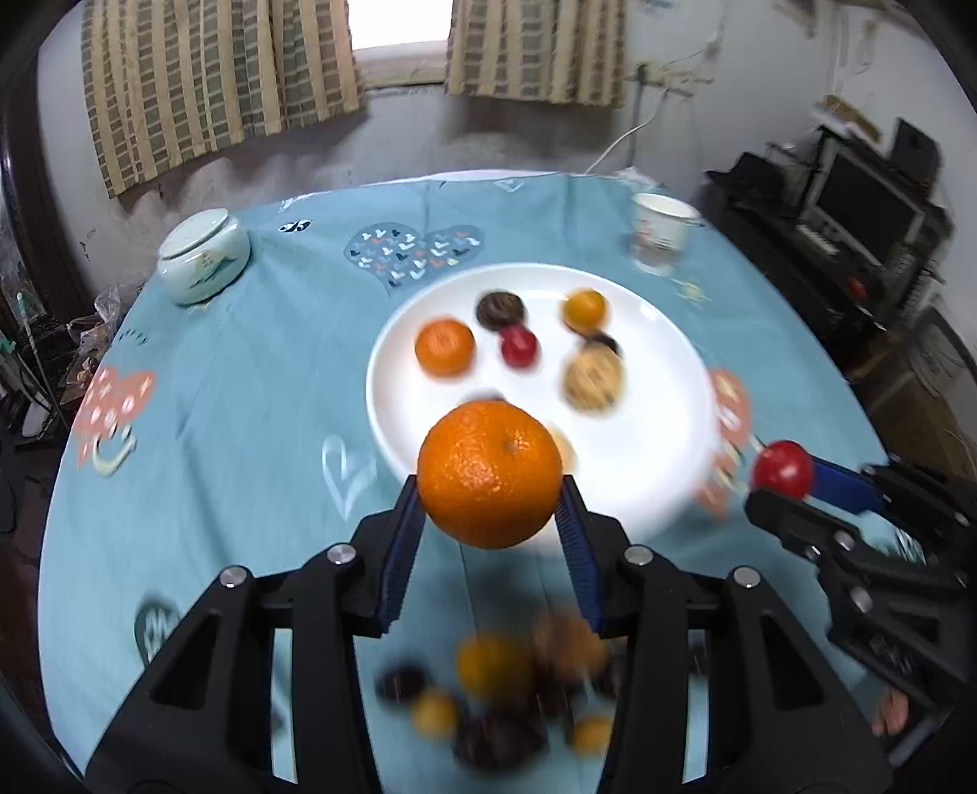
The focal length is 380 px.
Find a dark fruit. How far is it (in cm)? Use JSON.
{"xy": [500, 309], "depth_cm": 30.6}
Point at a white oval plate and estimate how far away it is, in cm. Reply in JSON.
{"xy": [646, 453], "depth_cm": 24.9}
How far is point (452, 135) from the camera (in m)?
0.868
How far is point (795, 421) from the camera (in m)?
0.261
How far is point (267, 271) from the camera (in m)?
0.386
